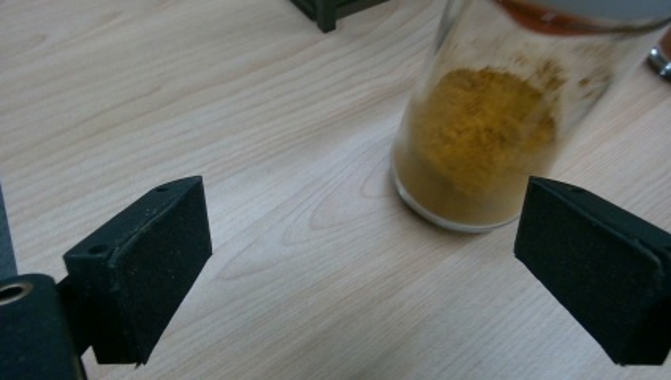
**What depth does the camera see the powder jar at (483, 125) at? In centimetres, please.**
Somewhere near 11.5 cm.

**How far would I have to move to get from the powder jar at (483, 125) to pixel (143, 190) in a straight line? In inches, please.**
I'd say 6.1 in.

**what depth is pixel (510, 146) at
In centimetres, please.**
11.5 cm.

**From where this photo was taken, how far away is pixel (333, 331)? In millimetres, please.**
Looks like 135 mm.

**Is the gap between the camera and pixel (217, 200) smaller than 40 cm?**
yep

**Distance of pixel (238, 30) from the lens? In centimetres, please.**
Maybe 23.7 cm.

